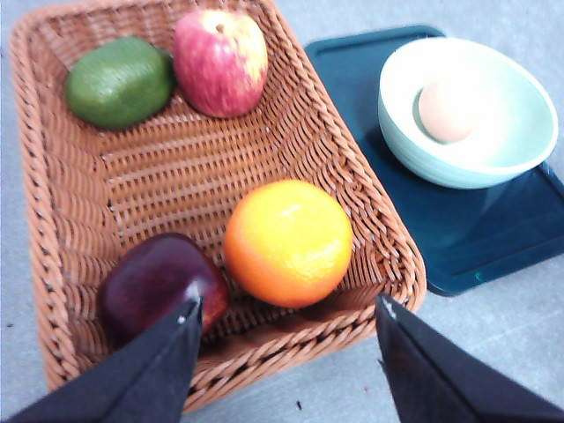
Q: What is the maximum extent of the green fruit at x=118, y=81? A rough figure will do. Don't use digits.
A: eight centimetres
Q: Could you work out the distance between the basket at x=52, y=220 and the orange at x=288, y=243? A rough figure will do. Don't use digits.
A: thirteen centimetres
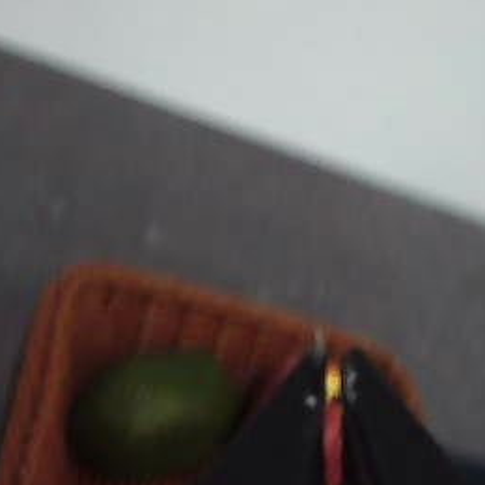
Q: Could you work out the distance between the basket at x=47, y=457 and the green fruit at x=153, y=413? A rough figure will do. Don't use digits.
A: five centimetres
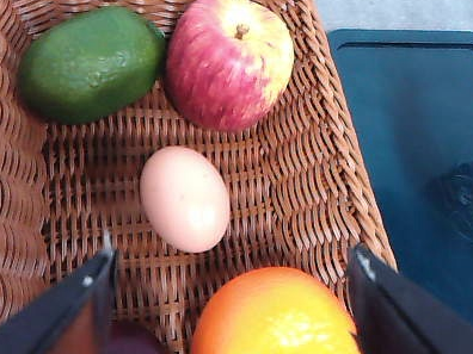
Q: Could you work out the distance between the green fruit at x=91, y=63 and the apple at x=229, y=60? A rough figure will do. Don't use digits.
A: seven centimetres
